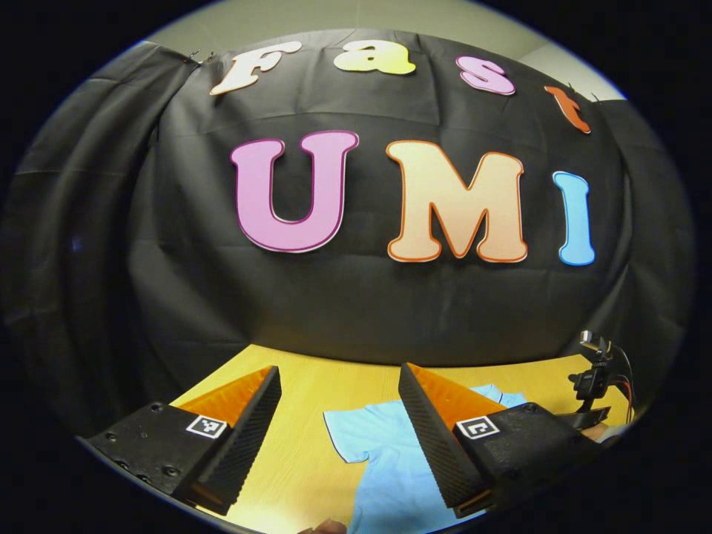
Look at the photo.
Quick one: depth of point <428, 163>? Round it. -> From the lens, point <428, 163> is about 0.46 m away.
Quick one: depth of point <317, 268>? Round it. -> From the lens, point <317, 268> is about 0.53 m away.
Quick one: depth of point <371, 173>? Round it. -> From the lens, point <371, 173> is about 0.48 m away.
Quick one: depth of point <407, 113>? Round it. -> From the lens, point <407, 113> is about 0.46 m away.
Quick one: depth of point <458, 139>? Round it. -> From the lens, point <458, 139> is about 0.45 m away.
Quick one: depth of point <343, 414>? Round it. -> From the lens, point <343, 414> is about 0.37 m away.
